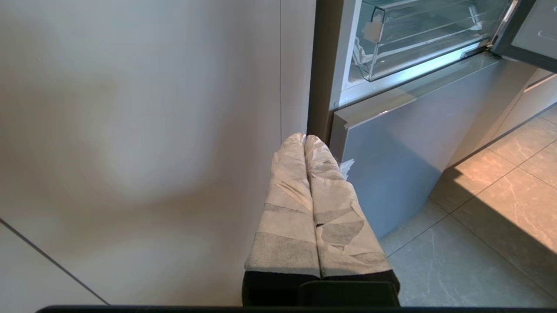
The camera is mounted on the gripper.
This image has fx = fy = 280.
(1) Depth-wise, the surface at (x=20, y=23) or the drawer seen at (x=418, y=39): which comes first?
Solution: the surface at (x=20, y=23)
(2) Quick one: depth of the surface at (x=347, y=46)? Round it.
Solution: 51cm
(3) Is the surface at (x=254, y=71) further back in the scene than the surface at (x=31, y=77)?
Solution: yes
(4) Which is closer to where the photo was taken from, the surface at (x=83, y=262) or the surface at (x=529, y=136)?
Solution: the surface at (x=83, y=262)
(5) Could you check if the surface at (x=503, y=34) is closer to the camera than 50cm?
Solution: no
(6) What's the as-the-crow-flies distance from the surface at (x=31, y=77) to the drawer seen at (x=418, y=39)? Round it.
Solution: 73cm
